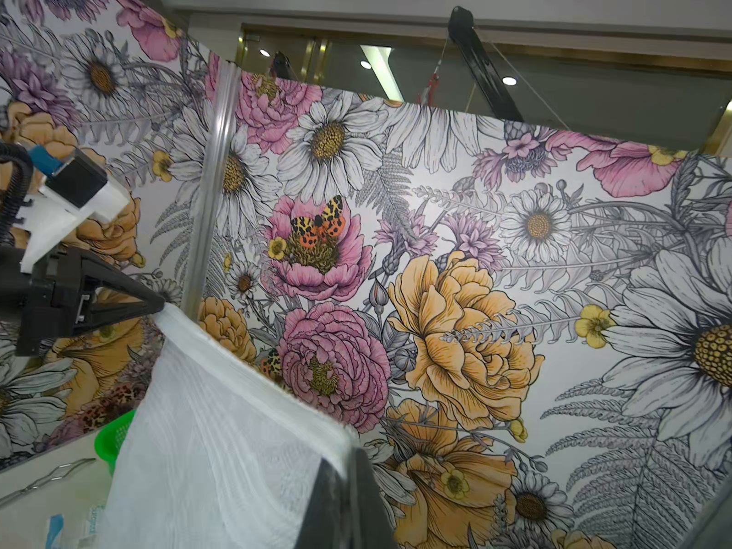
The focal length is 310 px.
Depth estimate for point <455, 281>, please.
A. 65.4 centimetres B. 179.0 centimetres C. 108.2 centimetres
A.
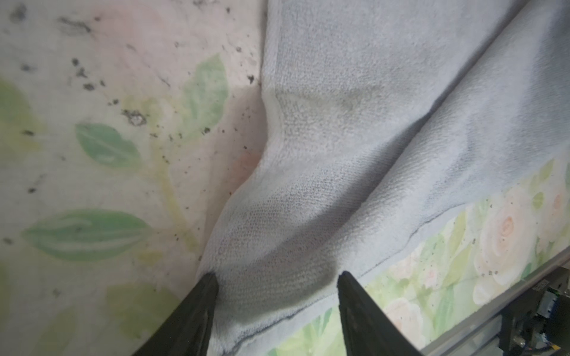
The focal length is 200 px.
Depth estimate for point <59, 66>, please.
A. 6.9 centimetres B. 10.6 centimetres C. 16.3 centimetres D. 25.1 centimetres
A.
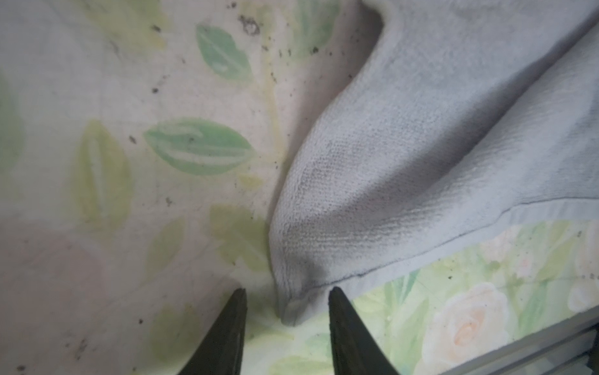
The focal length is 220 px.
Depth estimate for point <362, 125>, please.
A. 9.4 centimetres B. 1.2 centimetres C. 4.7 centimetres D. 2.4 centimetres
A.
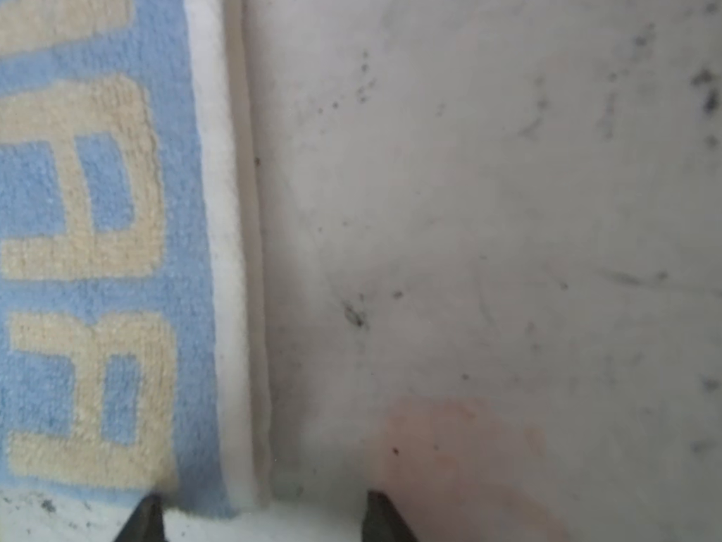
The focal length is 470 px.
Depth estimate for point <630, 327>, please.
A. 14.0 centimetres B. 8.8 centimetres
B.
